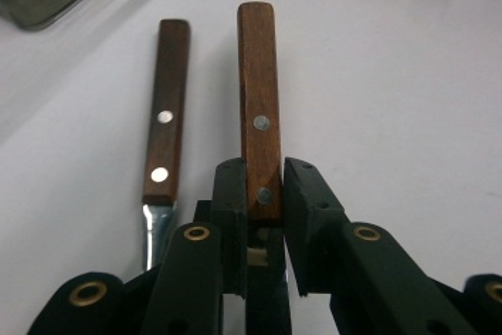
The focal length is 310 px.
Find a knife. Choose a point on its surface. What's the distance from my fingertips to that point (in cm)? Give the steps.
Where the fingertips would meet: pixel (261, 185), depth ≈ 11.4 cm
Knife: pixel (163, 155), depth ≈ 12.3 cm
Forward = object depth − fingertip depth = 12.3 − 11.4 = 0.9 cm
Right of the fingertips ≈ -3.8 cm
Down from the fingertips ≈ -1.1 cm
Total distance = √(forward² + right² + down²) = √(0.9² + (-3.8)² + (-1.1)²) = 4.1 cm
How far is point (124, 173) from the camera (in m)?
0.129
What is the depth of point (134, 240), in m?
0.118
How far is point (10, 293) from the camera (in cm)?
10.7
